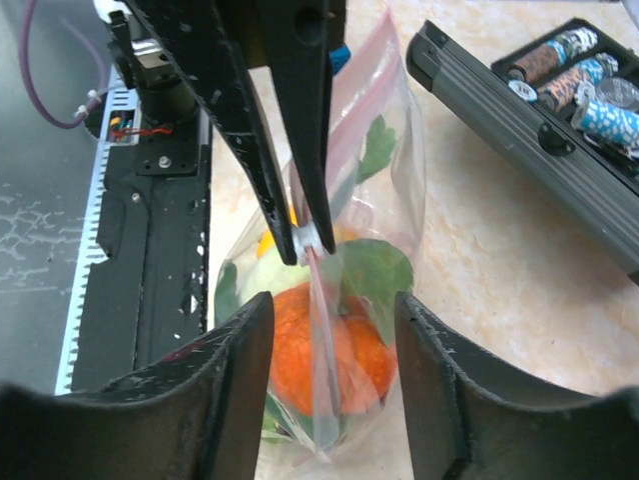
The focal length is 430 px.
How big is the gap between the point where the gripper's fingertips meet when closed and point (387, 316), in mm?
91

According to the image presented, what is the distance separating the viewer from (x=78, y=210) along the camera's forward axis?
48.9 cm

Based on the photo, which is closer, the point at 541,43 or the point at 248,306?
the point at 248,306

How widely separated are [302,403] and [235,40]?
0.516ft

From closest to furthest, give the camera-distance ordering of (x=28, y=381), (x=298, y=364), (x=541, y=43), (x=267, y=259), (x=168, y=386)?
1. (x=168, y=386)
2. (x=298, y=364)
3. (x=267, y=259)
4. (x=28, y=381)
5. (x=541, y=43)

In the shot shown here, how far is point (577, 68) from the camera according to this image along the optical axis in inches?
21.65

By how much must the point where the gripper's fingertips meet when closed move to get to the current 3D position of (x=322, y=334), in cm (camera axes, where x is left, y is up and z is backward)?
(0.4, -1.4, -1.2)

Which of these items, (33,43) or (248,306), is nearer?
(248,306)

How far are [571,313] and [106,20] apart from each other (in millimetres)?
564

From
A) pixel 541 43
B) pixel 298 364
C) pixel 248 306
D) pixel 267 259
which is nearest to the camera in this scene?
pixel 248 306

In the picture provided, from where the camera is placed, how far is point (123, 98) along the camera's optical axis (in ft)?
1.87

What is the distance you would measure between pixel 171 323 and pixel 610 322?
0.47m

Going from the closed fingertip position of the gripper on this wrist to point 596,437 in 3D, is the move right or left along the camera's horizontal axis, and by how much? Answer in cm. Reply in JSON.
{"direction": "right", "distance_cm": 2.0}

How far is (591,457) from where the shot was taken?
3.9cm

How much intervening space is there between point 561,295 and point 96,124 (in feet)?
1.94

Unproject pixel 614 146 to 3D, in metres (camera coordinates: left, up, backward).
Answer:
(-0.363, 0.115, -0.506)

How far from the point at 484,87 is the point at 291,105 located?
0.992ft

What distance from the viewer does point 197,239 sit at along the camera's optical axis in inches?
19.01

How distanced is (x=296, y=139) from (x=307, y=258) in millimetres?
44

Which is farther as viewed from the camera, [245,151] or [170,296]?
[170,296]

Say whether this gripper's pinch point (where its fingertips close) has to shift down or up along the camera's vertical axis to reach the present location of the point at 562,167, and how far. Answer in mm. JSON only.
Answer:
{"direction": "up", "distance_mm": 80}

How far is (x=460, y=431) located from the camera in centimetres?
6.9

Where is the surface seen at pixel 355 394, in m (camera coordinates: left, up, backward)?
(-0.018, -0.076, -0.211)

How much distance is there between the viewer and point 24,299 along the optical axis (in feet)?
1.44

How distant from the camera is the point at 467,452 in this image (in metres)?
0.07

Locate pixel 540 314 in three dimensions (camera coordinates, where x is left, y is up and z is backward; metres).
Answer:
(-0.244, -0.082, -0.459)

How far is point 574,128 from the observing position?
0.52 meters
